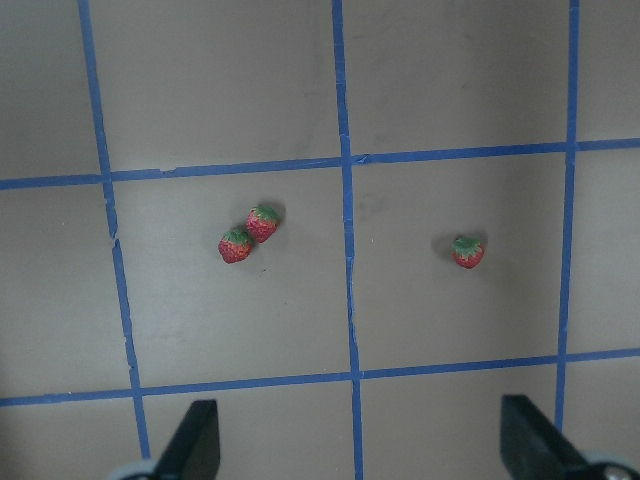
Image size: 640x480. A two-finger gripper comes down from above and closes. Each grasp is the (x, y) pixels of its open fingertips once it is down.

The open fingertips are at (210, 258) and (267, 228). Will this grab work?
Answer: No

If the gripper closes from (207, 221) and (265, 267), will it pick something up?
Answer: Yes

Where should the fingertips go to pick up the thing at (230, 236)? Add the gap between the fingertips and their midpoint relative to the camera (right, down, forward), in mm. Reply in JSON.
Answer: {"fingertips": [[216, 229], [257, 258]], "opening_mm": 52, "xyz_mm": [-88, 2, 483]}

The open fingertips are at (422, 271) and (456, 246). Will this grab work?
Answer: No

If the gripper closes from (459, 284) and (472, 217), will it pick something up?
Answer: Yes

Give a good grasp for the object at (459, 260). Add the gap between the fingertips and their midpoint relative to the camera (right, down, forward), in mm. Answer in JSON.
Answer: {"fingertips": [[451, 271], [477, 229]], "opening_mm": 52, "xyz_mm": [153, 9, 495]}

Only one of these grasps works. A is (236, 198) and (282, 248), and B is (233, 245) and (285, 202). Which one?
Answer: A

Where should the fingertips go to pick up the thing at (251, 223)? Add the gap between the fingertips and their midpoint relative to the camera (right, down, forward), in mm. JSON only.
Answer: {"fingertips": [[240, 208], [284, 234]], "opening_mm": 52, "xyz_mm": [-61, -21, 481]}

